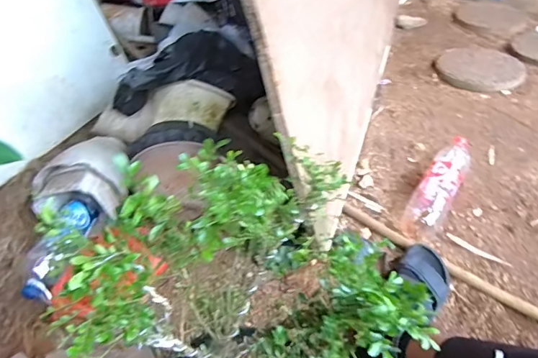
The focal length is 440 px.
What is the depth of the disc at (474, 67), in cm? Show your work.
Endpoints: (433, 62), (526, 76)
Real size: about 33.4 cm
Size in pixels = sqrt((526 - 433)^2 + (76 - 62)^2) = 94 px
Distance from the camera = focal length * real size / size in pixels = 440 * 33.4 / 94 = 156.3 cm
